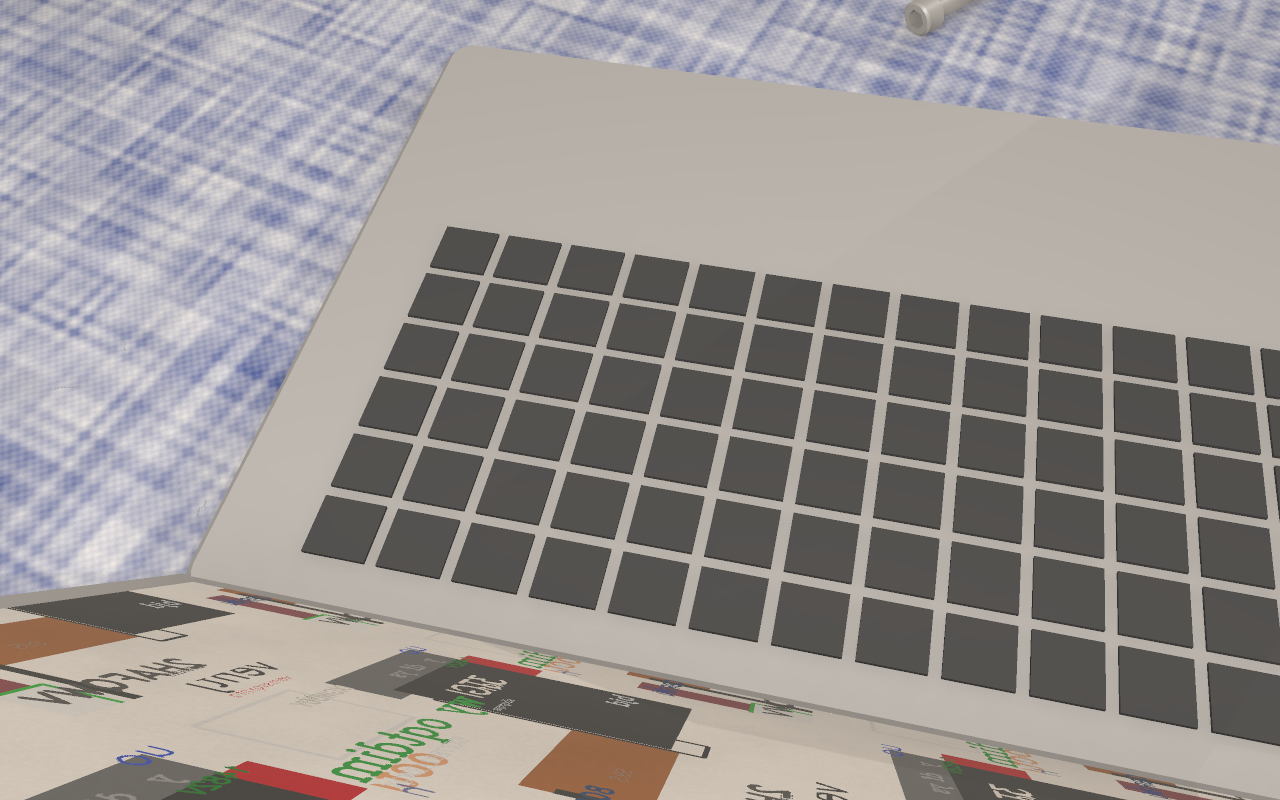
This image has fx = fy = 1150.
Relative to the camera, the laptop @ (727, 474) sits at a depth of 11.3 in.
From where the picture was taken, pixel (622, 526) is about 11.0 in away.
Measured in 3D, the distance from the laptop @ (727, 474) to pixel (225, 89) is 9.4 in.
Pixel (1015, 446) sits 11.4 in from the camera.
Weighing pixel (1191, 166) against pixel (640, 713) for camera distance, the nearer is pixel (640, 713).
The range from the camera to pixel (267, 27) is 16.6 in.
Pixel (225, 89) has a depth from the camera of 15.8 in.
